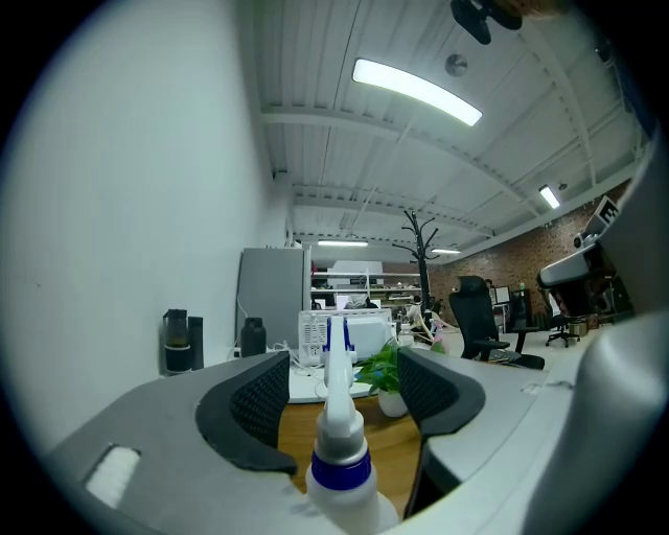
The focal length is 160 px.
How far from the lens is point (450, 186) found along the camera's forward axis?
2085mm

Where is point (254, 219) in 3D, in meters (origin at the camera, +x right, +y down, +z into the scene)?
(-0.768, -0.450, 1.349)

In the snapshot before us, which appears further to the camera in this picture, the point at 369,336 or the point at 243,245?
the point at 243,245

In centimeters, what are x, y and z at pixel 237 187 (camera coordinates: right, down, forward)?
(-69.2, -56.5, 93.2)

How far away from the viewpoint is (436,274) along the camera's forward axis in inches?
183.00

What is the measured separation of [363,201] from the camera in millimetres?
2625

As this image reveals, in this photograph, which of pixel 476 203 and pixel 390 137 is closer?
pixel 390 137

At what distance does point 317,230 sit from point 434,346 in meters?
3.535

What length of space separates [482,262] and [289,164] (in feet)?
16.539

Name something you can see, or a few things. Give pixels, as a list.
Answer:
- bottle [340,448]

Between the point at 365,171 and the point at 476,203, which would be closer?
the point at 365,171

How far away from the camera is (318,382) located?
475mm

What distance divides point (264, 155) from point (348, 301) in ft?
6.765

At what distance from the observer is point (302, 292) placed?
1101 millimetres

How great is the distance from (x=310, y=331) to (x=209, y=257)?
64.3 centimetres

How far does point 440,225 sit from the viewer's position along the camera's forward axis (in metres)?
3.022

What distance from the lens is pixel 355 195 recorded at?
98.54 inches

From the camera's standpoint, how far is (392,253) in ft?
12.872
